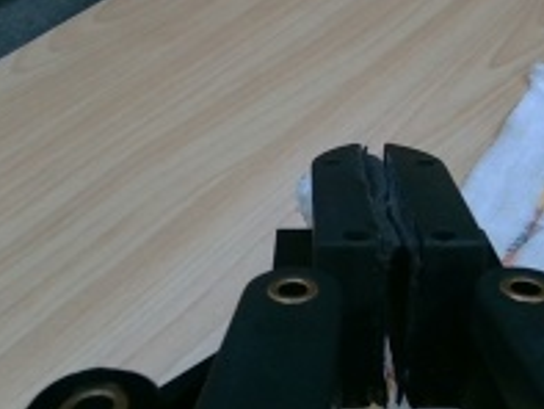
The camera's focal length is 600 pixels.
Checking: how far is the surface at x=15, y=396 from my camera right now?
19.5cm

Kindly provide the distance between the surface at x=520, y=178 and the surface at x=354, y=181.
13.7cm

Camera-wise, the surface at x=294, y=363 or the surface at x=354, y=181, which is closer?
The surface at x=294, y=363

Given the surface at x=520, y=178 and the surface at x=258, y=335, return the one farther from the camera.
The surface at x=520, y=178

